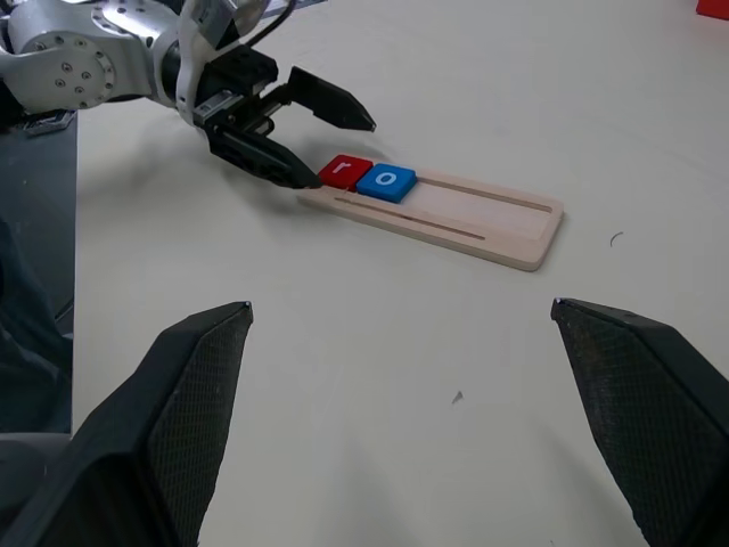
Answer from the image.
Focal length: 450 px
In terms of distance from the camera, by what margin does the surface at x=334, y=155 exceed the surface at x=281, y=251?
6.8 cm
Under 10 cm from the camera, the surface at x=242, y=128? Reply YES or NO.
NO
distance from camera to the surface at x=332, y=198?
30.2 cm
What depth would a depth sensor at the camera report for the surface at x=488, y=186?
28.9 cm
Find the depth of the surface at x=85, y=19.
29.7 cm
